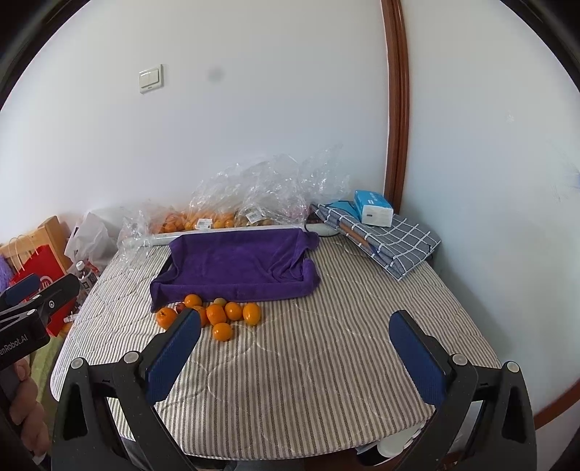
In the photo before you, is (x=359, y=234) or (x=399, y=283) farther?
(x=359, y=234)

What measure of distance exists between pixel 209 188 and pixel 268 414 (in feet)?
2.066

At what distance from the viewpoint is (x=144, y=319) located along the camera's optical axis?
36.4 cm

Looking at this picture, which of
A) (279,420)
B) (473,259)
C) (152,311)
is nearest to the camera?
(279,420)

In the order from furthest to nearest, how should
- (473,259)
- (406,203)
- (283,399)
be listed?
(406,203) → (473,259) → (283,399)

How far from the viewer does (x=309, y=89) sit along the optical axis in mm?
586

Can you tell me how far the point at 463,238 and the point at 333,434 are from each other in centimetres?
52.2

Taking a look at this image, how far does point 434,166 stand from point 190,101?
2.481 feet

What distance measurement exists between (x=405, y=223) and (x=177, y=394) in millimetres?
684

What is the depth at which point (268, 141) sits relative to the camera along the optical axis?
65.3 cm

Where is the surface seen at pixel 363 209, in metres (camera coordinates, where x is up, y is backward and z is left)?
(0.070, -0.569, -0.196)

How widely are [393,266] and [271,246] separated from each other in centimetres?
29.3

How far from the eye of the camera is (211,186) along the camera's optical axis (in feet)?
2.184

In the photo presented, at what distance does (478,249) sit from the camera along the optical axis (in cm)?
39.0

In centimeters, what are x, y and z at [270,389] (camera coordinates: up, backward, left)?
(-21.6, -26.0, 2.9)

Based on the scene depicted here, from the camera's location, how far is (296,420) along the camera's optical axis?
0.218 m

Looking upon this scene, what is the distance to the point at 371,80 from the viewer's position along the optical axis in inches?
22.81

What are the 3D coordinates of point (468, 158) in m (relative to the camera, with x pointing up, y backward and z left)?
(0.193, -0.387, -0.427)

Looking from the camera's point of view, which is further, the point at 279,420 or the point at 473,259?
the point at 473,259

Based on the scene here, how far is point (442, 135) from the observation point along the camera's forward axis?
0.462 meters

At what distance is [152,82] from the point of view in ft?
1.601

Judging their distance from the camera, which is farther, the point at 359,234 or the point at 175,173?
the point at 175,173

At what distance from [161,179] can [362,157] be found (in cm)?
69.4
